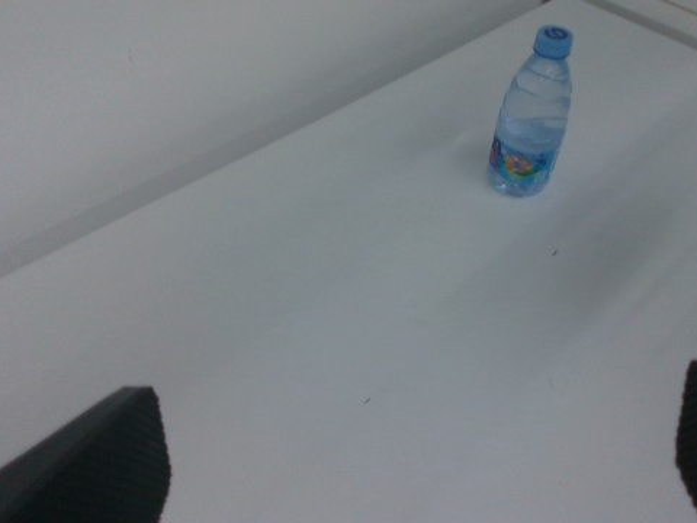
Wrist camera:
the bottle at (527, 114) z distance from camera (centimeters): 59.1
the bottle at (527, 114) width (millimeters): 61
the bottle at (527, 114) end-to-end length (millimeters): 168
